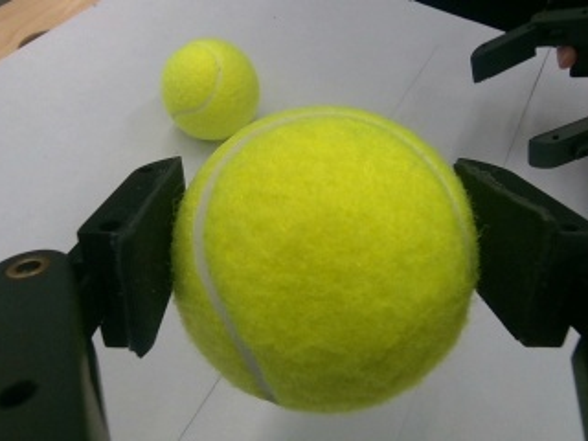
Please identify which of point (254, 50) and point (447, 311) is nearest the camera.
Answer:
point (447, 311)
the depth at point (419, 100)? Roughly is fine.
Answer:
about 0.34 m
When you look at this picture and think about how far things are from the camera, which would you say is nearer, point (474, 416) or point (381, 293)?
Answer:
point (381, 293)
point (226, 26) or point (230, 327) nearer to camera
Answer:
point (230, 327)
